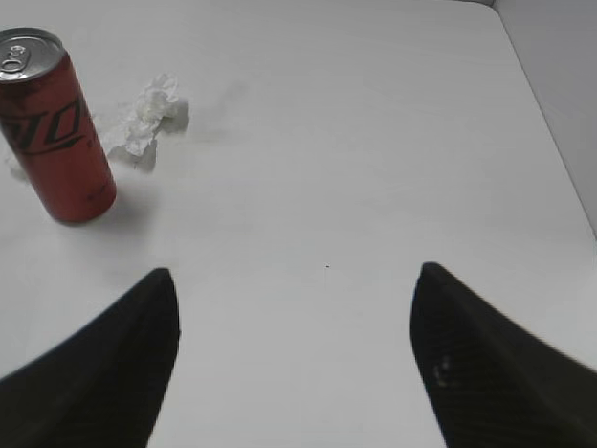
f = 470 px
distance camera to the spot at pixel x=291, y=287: 353 millimetres
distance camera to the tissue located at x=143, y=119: 428 millimetres
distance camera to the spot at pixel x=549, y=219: 412 millimetres
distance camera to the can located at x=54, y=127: 295 millimetres
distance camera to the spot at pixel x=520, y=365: 76 millimetres
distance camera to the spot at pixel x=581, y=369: 76 millimetres
